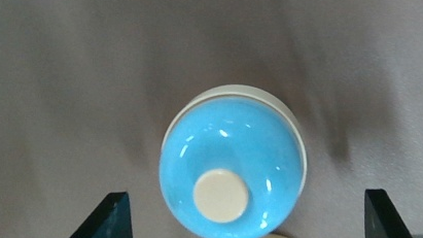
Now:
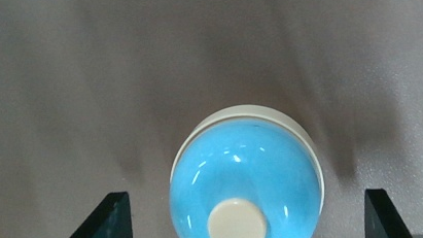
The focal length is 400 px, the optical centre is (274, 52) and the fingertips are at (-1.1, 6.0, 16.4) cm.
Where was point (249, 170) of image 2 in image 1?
[234, 144]
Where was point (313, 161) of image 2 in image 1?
[296, 138]
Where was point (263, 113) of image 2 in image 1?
[251, 93]
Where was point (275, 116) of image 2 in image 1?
[262, 96]
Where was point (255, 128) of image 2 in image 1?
[241, 105]
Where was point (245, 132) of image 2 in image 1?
[231, 109]
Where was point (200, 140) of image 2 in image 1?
[189, 116]
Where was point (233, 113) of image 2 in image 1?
[221, 92]
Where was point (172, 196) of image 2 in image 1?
[161, 168]
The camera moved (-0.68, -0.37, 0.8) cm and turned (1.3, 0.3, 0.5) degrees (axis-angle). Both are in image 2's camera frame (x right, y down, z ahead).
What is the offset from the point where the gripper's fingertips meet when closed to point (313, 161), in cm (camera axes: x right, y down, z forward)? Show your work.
In image 1: (296, 138)
Lens distortion: small
With the camera's turn undone = (296, 138) rotated by (-1.3, -0.3, -0.5) degrees = (295, 147)
Shift in x = 295 − 313 = -18 px
Pixels from centre = 295 − 274 = 21 px
Depth = (focal length × move right − pixels from centre × move ahead) / shift = (400 × (-0.68) − 21 × 0.8) / (-18) = (-272 − 16.8) / (-18) = -288.8 / (-18) = 16.0 cm
Right of the camera = (x − centre x) × depth / focal length = (313 − 274) × 16.0 / 400 = 1.6 cm
Down from the camera = (y − centre y) × depth / focal length = (161 − 52) × 16.0 / 400 = 4.4 cm
From the fingertips = (right, down, depth) − fingertips = (1.6, 4.4, 16.0) − (-1.1, 6.0, 16.4) = (2.7, -1.6, -0.4) cm
Is that point where the fingertips would close? maybe
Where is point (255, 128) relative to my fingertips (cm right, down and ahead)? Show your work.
In image 1: (241, 105)
Lens distortion: small
With the camera's turn undone = (241, 105) rotated by (-1.3, -0.3, -0.5) degrees = (239, 115)
Shift in x = 239 − 255 = -16 px
Pixels from centre = 239 − 274 = -35 px
Depth = (focal length × move right − pixels from centre × move ahead) / shift = (400 × (-0.68) − (-35) × 0.8) / (-16) = (-272 − (-28)) / (-16) = -244 / (-16) = 15.2 cm
Right of the camera = (x − centre x) × depth / focal length = (255 − 274) × 15.2 / 400 = -0.7 cm
Down from the camera = (y − centre y) × depth / focal length = (128 − 52) × 15.2 / 400 = 2.9 cm
From the fingertips = (right, down, depth) − fingertips = (-0.7, 2.9, 15.2) − (-1.1, 6.0, 16.4) = (0.4, -3.1, -1.2) cm
Is that point where the fingertips would close? no
